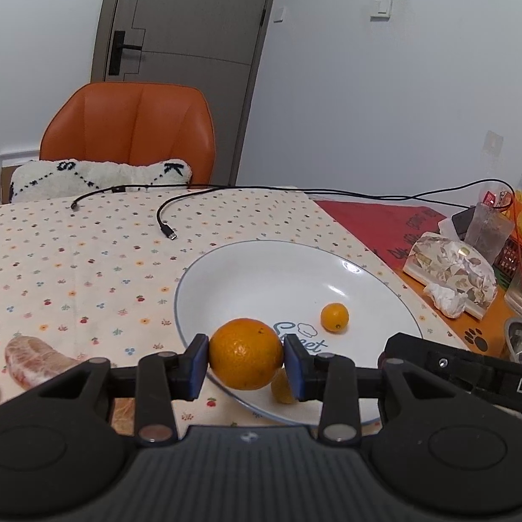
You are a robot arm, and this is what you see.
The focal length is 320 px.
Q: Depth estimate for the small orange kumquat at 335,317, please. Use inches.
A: 10.3 inches
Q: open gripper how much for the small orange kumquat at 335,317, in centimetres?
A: 2.6 centimetres
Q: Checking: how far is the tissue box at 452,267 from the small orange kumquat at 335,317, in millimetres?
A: 218 millimetres
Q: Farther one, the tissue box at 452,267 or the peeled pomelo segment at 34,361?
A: the tissue box
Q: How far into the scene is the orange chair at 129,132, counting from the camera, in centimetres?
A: 74.6 centimetres
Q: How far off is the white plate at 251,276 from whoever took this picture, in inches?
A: 11.7 inches
